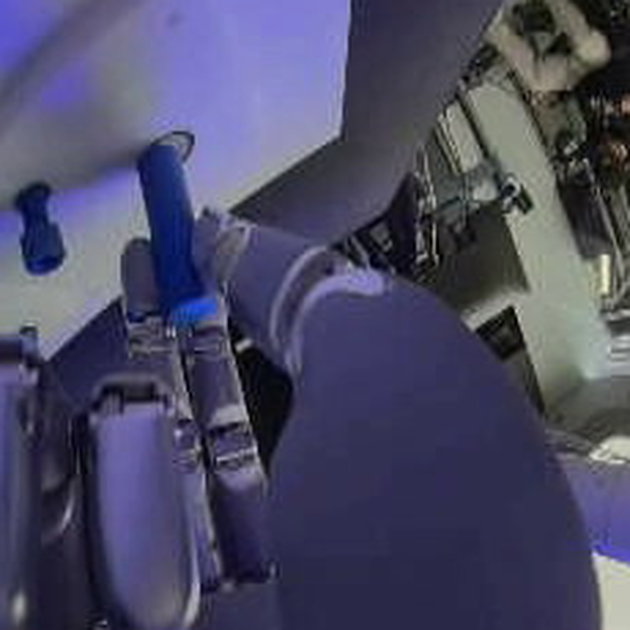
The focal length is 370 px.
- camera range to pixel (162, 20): 81 millimetres
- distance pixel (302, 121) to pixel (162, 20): 114 millimetres
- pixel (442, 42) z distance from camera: 191 millimetres
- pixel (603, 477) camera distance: 339 millimetres
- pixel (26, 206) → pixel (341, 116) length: 172 millimetres
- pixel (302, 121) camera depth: 188 millimetres
